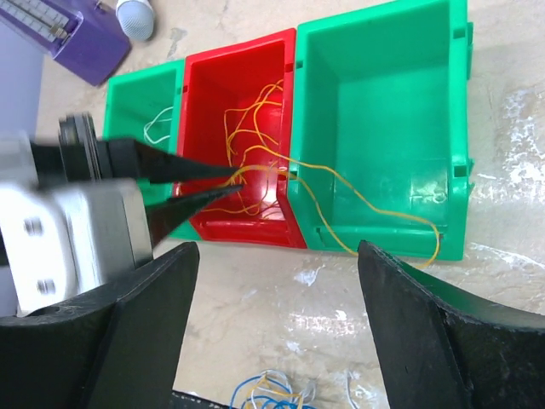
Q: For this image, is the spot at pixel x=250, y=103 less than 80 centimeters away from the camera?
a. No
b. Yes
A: b
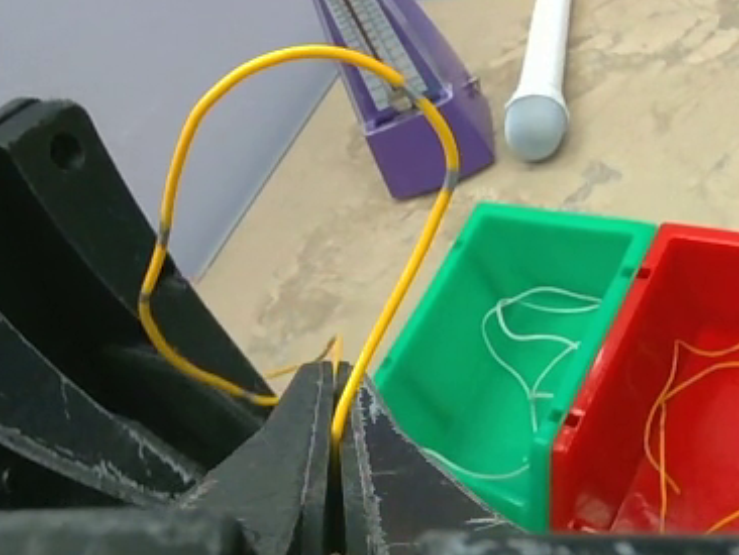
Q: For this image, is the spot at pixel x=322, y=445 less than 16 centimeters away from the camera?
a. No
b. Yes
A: b
